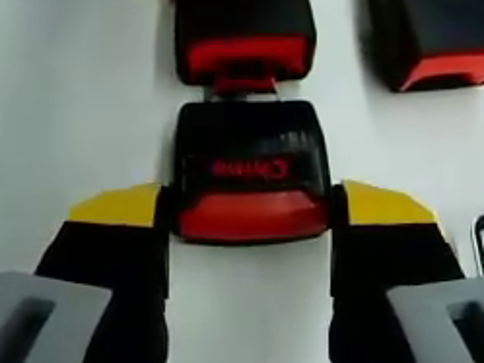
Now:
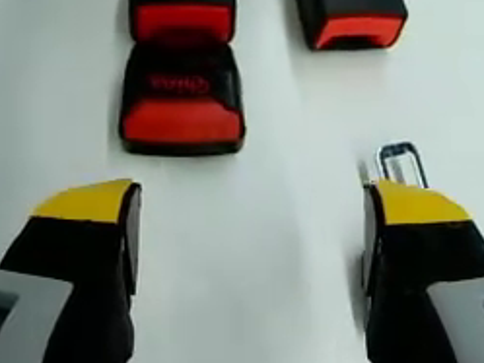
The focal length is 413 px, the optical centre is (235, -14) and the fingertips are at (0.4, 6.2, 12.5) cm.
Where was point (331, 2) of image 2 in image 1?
[424, 37]
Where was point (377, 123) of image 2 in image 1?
[472, 179]
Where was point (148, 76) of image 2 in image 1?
[209, 164]
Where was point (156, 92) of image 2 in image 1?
[221, 180]
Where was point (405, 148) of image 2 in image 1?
out of view
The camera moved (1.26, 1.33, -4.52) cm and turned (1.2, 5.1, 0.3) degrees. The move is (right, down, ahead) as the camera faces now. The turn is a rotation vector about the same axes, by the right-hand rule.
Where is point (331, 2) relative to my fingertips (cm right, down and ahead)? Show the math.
In image 1: (424, 37)
Lens distortion: too large to triangulate
Depth by eye ~ 19.4 cm
Right of the camera = (x - centre x) * depth / focal length = (331 - 235) * 19.4 / 413 = 4.5 cm
Down from the camera = (y - centre y) * depth / focal length = (2 - (-14)) * 19.4 / 413 = 0.8 cm
Offset = (right, down, depth) - fingertips = (4.5, 0.8, 19.4) - (0.4, 6.2, 12.5) = (4.1, -5.4, 6.9) cm
Between the fingers? no
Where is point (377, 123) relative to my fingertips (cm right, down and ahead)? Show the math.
In image 1: (472, 179)
Lens distortion: too large to triangulate
Depth by eye ~ 18.8 cm
Right of the camera ~ 7.0 cm
Down from the camera ~ 6.8 cm
Offset = (right, down, depth) - fingertips = (7.0, 6.8, 18.8) - (0.4, 6.2, 12.5) = (6.6, 0.6, 6.3) cm
Between the fingers? no
